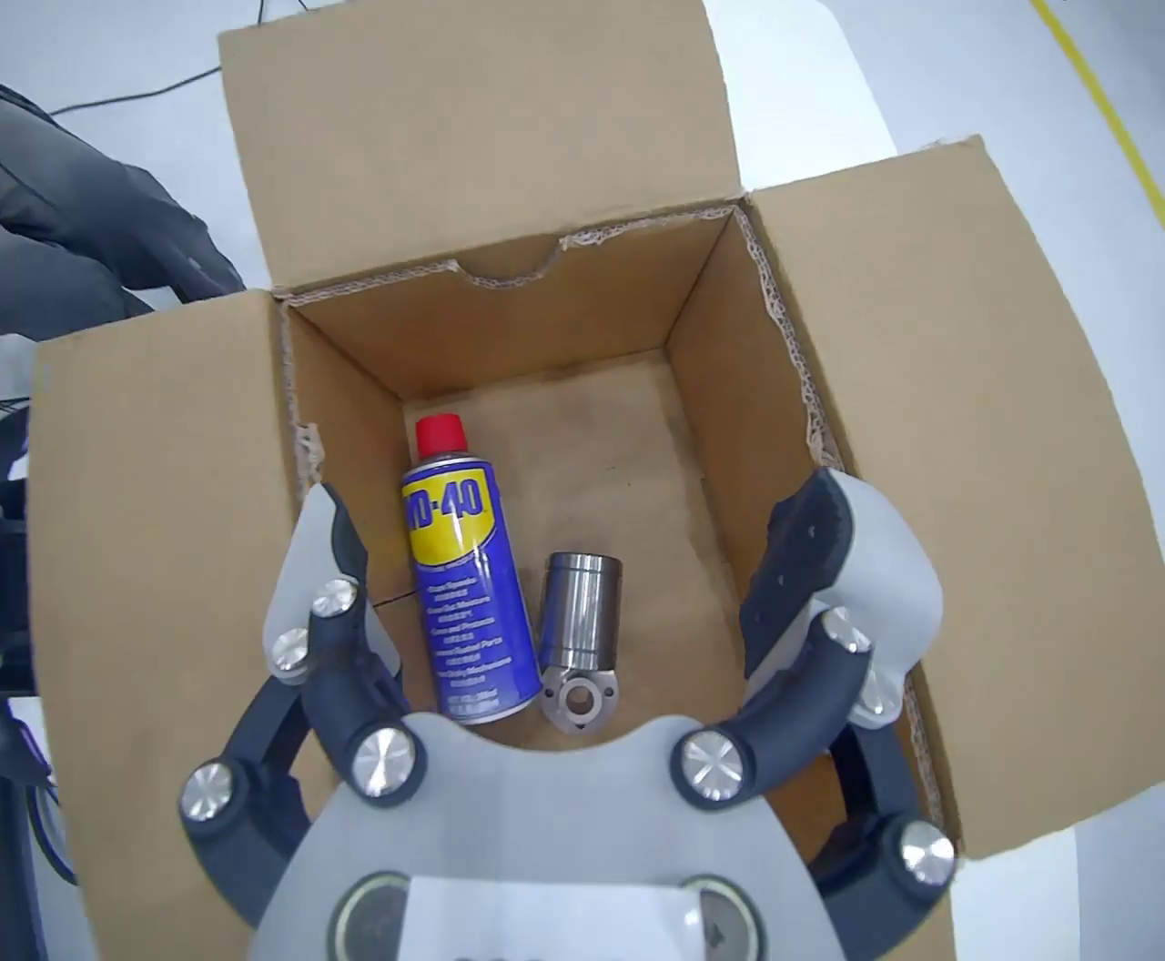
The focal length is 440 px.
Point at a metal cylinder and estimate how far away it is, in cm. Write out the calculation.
Position in the image: (583, 620)
Edge pixels: (539, 641), (617, 644)
Size in the image = √((617 − 539)² + (644 − 641)²) = 78 px
Real size ≈ 5.0 cm
Distance = focal length × real size ÷ size in the image = 440 × 5.0 ÷ 78 = 28.2 cm
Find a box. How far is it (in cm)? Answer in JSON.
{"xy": [544, 299], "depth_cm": 25.1}
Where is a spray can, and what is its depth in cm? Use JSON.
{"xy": [470, 581], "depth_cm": 26.2}
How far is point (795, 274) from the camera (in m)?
0.19
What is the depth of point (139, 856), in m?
0.15
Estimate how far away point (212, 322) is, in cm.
18.8
